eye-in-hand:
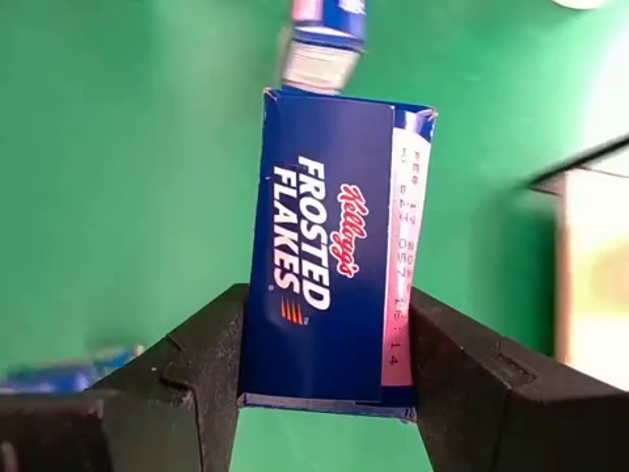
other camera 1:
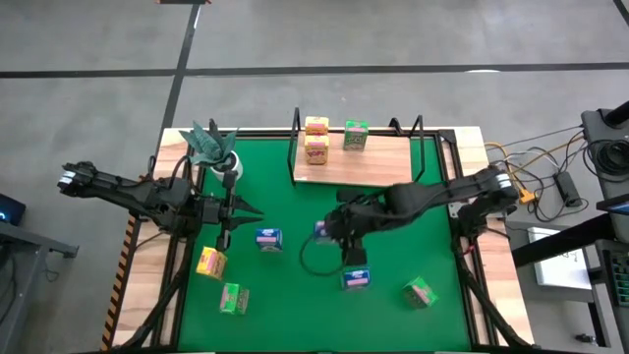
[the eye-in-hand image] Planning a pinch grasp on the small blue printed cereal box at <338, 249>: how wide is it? Somewhere near 34 millimeters.
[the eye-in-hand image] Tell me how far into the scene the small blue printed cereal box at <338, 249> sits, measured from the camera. Close to 88 millimeters.
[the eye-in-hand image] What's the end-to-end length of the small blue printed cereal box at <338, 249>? About 65 millimeters, I think.
